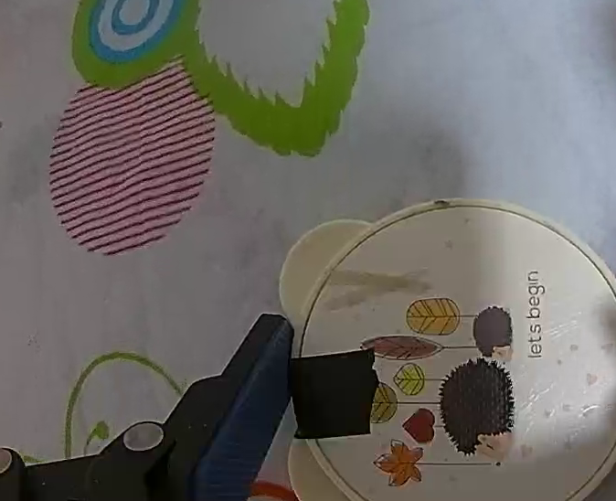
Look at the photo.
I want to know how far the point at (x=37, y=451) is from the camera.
143mm
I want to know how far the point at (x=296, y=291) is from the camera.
123mm
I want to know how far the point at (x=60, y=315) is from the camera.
149mm
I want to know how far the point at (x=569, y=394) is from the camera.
101mm
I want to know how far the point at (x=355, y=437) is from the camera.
111mm
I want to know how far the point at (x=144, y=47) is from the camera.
162mm
